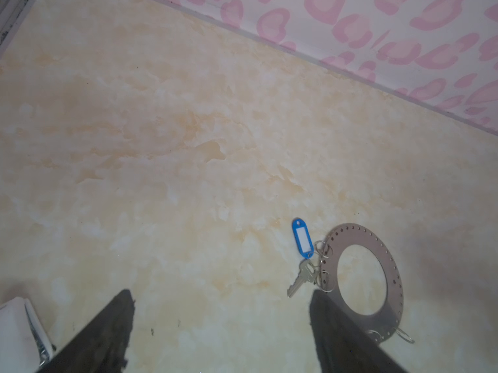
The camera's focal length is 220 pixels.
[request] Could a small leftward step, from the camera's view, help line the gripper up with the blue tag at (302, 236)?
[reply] No
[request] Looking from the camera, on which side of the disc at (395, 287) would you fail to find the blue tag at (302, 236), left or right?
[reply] Right
